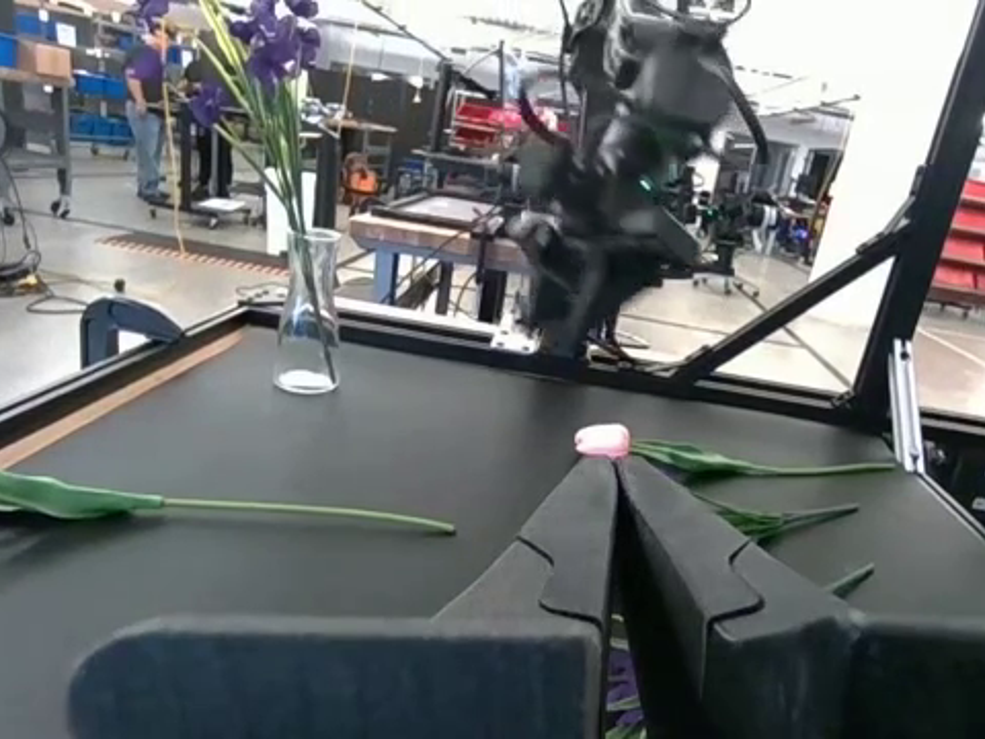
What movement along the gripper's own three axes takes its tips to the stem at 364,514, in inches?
5.4 inches left, 7.0 inches down and 11.0 inches forward
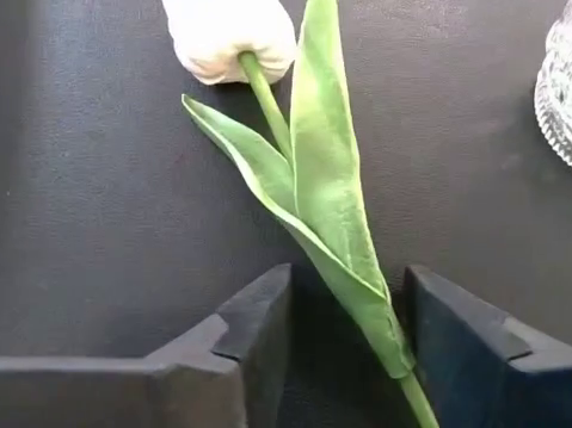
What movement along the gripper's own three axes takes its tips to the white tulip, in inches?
1.4 inches left, 2.6 inches up and 0.3 inches forward
